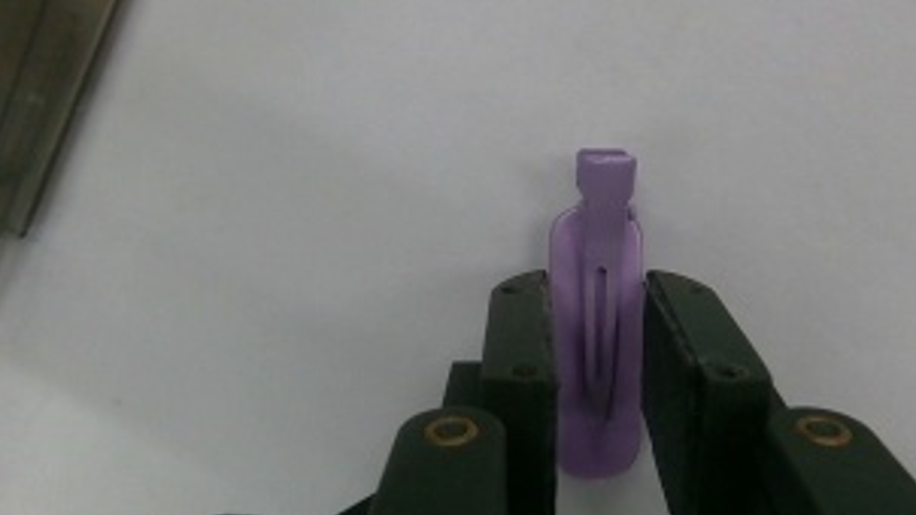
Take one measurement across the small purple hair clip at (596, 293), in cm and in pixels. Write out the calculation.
Physical size: about 4.5 cm
Opposite edges: (596, 149), (596, 477)
Size in pixels = 477 - 149 = 328 px
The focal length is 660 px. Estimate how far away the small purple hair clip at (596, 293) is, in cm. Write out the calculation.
Depth = focal length * physical size / size in pixels = 660 * 4.5 / 328 = 9.1 cm
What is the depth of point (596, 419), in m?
0.090
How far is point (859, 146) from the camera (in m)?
0.110
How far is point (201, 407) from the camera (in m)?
0.118
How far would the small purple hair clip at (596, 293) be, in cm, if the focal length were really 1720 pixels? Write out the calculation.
Depth = focal length * physical size / size in pixels = 1720 * 4.5 / 328 = 23.6 cm
